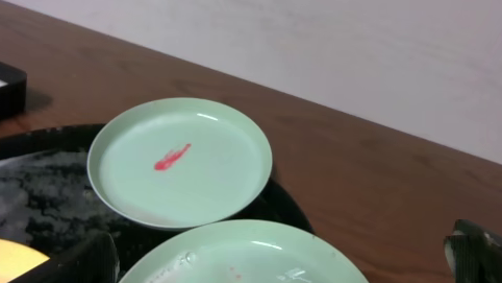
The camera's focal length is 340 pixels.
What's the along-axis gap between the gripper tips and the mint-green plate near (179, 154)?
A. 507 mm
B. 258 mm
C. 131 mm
B

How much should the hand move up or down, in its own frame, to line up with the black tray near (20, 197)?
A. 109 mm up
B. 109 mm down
B

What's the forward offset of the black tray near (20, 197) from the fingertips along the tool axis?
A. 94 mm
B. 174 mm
B

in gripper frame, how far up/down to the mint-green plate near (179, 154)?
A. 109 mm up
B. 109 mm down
B

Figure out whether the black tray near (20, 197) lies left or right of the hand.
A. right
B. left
B

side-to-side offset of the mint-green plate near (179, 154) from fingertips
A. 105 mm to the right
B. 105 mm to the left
B

